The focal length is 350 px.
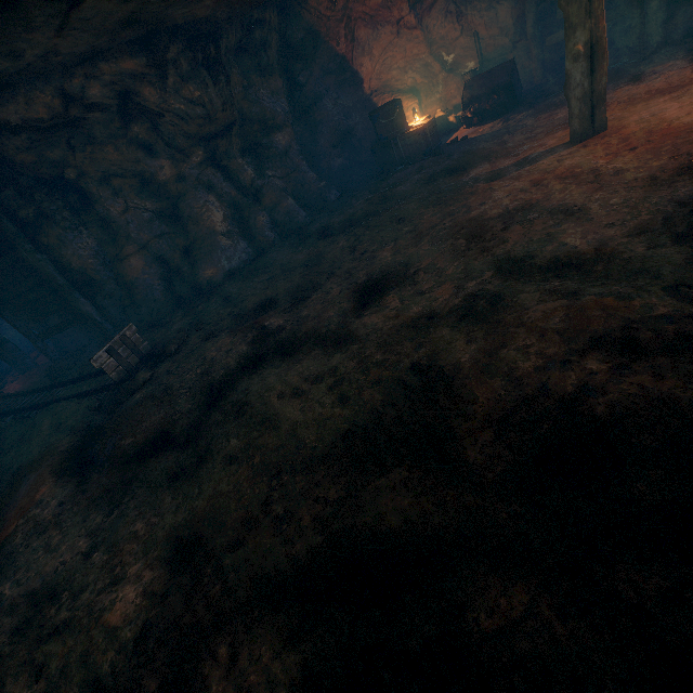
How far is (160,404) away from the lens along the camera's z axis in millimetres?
5117

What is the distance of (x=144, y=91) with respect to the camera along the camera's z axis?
7672mm

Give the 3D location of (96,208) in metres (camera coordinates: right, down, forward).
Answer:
(-6.57, -3.64, 9.12)

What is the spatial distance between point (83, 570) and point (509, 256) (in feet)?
18.8

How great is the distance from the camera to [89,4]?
187 inches

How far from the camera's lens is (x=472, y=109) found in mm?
10617

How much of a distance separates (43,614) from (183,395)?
2.63 meters

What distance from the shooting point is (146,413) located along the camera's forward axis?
5.08 meters

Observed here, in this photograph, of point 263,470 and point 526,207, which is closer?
point 263,470

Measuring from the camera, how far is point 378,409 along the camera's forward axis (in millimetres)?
3275

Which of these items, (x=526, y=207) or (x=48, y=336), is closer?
(x=526, y=207)

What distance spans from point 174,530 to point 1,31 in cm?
701

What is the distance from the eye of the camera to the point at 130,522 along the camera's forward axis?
3594 mm

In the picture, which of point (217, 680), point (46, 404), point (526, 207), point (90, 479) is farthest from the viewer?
point (46, 404)

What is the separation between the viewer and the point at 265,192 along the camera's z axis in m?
10.5

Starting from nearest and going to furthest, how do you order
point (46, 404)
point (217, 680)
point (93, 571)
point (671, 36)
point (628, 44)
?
point (217, 680) < point (93, 571) < point (46, 404) < point (671, 36) < point (628, 44)

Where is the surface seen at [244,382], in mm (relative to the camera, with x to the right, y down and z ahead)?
(-1402, 497, 4746)

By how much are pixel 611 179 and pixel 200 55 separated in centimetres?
863

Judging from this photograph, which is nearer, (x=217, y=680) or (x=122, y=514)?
(x=217, y=680)

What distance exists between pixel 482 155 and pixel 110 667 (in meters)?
10.3

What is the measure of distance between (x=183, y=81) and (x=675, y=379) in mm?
10262

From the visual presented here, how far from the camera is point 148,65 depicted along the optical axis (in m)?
7.24

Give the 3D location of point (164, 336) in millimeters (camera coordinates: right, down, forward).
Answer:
(-4200, -237, 7977)
